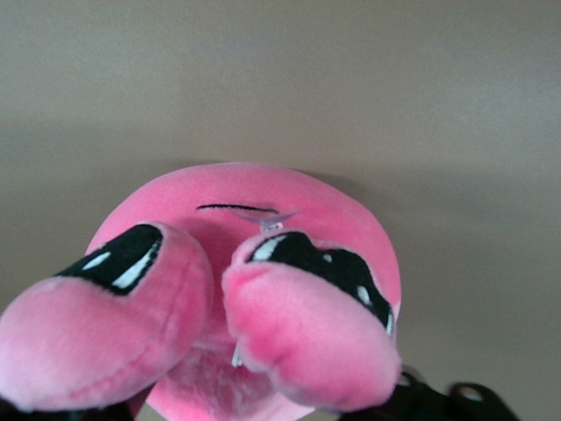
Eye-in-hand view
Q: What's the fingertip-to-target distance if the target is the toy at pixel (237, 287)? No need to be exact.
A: about 7 centimeters
